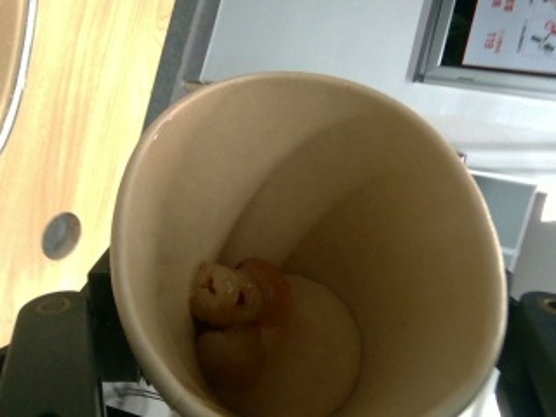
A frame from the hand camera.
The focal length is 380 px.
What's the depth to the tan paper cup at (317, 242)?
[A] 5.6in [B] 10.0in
A

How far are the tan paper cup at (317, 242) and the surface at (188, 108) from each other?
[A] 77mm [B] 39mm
A

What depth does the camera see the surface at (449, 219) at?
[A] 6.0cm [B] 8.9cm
B

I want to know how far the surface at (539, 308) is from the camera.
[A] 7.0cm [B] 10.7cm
A

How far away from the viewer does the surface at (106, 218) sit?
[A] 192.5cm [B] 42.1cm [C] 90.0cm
B

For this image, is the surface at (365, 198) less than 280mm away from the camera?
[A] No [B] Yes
B

